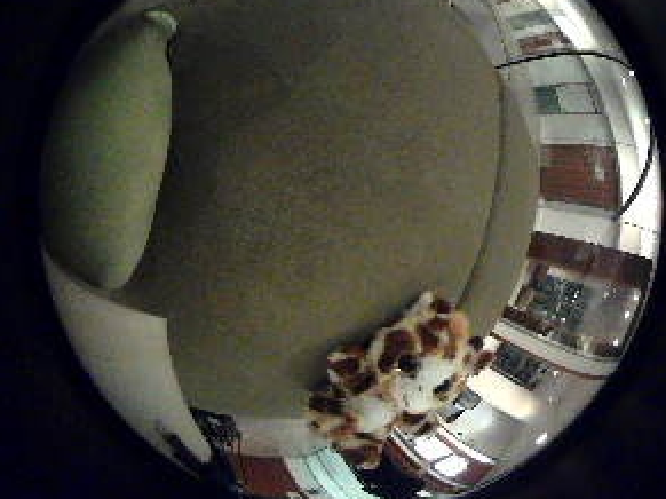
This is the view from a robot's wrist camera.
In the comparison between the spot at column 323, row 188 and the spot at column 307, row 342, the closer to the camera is the spot at column 323, row 188.
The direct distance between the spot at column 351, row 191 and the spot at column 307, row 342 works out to 121 mm.
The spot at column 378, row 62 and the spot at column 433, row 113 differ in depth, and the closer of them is the spot at column 378, row 62.
